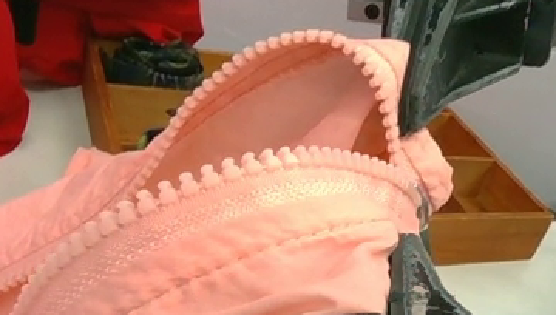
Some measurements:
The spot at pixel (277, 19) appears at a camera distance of 31.1 inches.
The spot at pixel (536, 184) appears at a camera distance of 28.4 inches.
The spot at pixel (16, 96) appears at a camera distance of 19.3 inches.
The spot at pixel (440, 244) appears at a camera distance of 20.2 inches.
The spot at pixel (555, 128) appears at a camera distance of 27.2 inches.
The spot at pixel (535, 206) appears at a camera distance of 21.7 inches.
